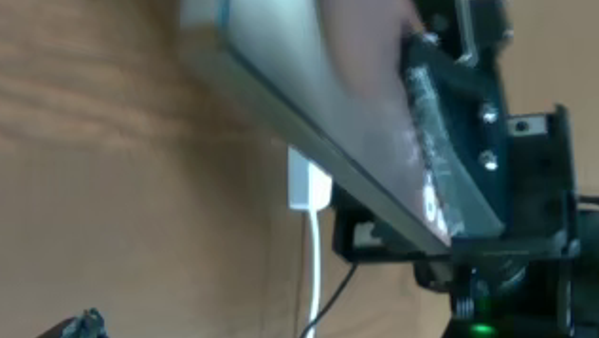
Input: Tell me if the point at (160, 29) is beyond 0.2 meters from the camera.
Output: Yes
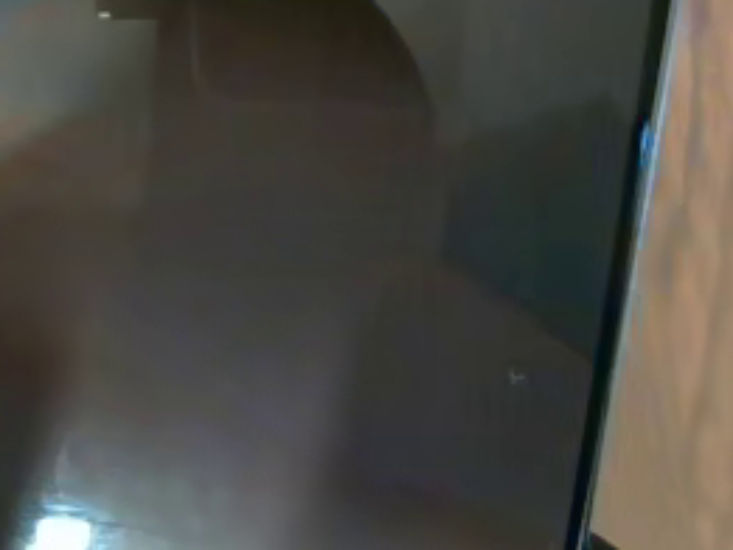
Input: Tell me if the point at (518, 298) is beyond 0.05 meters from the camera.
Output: Yes
